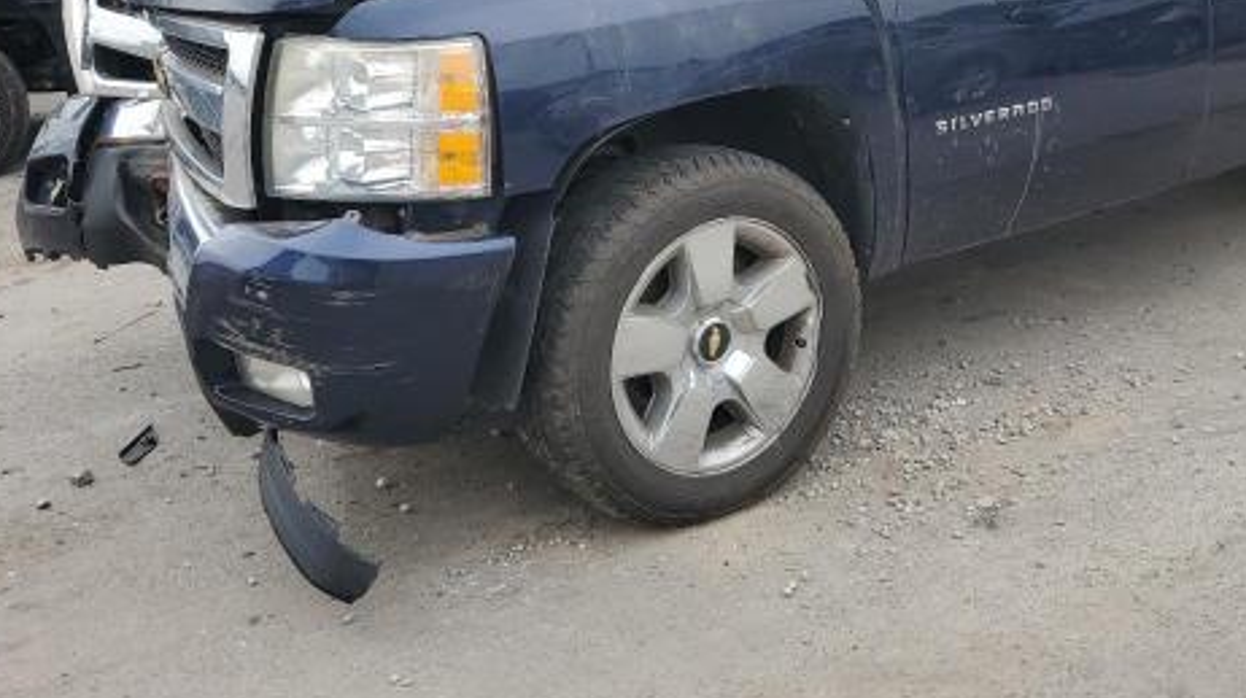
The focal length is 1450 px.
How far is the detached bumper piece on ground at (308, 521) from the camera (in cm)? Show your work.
Opposite edges: (255, 456), (363, 597)
Real size ≈ 34.5 cm
Size in pixels = √((363 − 255)² + (597 − 456)²) = 178 px
Depth = focal length × real size ÷ size in pixels = 1450 × 34.5 ÷ 178 = 281.0 cm
